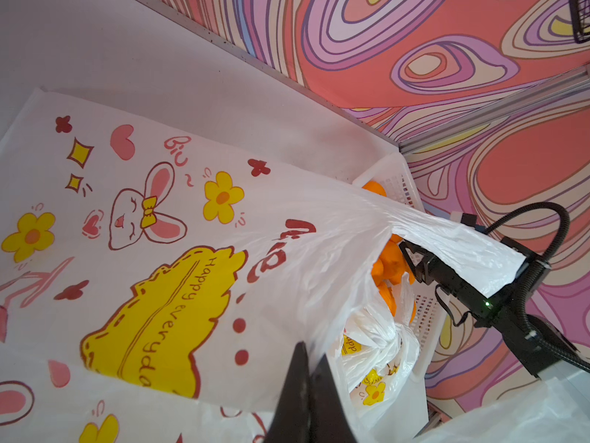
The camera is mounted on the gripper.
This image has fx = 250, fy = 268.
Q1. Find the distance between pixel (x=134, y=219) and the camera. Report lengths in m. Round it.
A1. 0.20 metres

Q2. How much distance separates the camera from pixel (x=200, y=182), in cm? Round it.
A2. 21 centimetres

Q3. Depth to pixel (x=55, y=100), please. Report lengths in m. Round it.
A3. 0.24 metres

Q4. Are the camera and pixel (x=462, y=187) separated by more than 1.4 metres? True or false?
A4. False

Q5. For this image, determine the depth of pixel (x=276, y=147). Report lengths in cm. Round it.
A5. 44 centimetres

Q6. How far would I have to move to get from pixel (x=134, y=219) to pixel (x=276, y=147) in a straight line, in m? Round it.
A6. 0.29 metres

